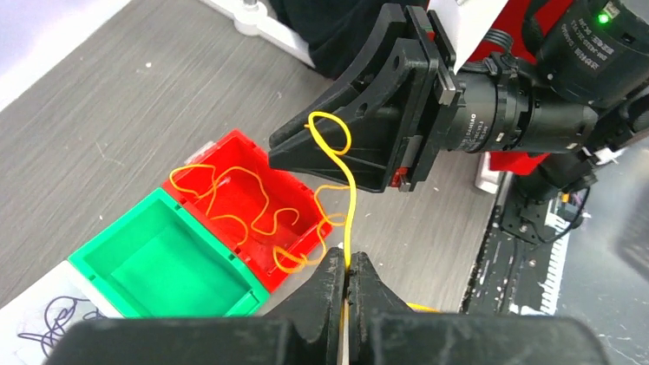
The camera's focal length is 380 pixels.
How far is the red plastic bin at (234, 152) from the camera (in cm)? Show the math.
Physical size ≈ 17.8 cm
Edges: (201, 154), (303, 254)
Apparent size = sqrt((303 - 201)^2 + (254 - 154)^2) = 143 px
Distance = focal length * physical size / apparent size = 380 * 17.8 / 143 = 47.3 cm
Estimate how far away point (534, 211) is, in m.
0.61
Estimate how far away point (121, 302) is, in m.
0.39
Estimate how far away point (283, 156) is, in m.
0.24
